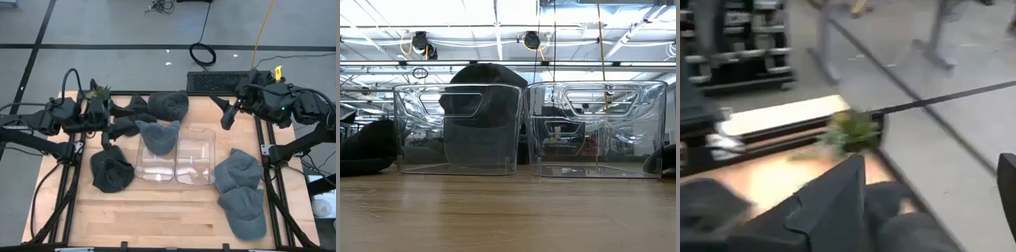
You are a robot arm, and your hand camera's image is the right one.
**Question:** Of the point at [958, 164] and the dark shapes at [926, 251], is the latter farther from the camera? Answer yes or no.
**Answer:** No.

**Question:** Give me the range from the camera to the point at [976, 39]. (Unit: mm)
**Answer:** Around 3998 millimeters.

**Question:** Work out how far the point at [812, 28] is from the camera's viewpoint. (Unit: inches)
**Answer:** Around 148.8 inches.

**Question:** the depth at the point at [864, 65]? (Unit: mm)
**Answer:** Around 3176 millimeters.

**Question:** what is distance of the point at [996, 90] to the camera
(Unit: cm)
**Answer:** Around 297.9 centimeters.

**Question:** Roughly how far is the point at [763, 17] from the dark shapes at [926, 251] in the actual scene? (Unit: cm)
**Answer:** Around 221.7 centimeters.

